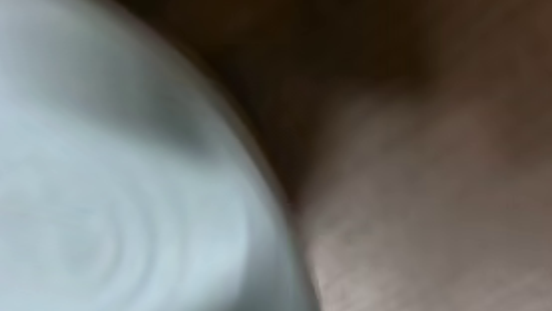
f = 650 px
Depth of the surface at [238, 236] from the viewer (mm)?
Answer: Maybe 127 mm.
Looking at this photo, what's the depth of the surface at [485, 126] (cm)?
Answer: The surface at [485, 126] sits about 12.2 cm away.
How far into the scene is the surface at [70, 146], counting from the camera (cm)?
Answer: I'd say 12.4 cm.
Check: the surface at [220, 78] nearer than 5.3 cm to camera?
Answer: No
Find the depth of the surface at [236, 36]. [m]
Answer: About 0.123 m.
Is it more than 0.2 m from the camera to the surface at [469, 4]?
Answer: No
